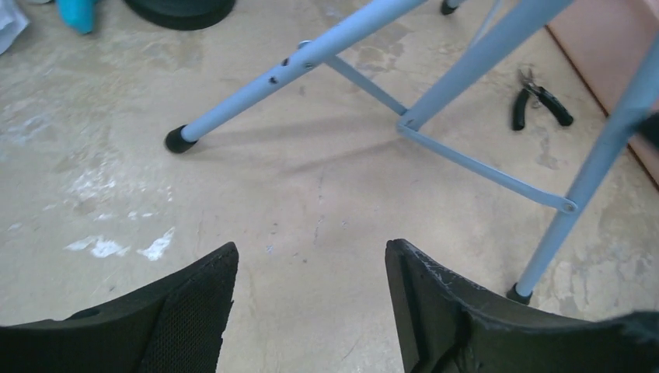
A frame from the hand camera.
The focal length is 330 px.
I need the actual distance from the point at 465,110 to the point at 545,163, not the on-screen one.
About 0.118 m
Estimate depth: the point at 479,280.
About 0.331 m
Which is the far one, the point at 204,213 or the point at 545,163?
The point at 545,163
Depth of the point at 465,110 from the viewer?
About 0.382 m
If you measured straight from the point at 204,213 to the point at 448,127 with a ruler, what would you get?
About 0.266 m
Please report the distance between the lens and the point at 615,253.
About 0.390 m
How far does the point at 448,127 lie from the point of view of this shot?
About 0.369 m
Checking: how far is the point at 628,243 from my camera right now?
About 0.399 m
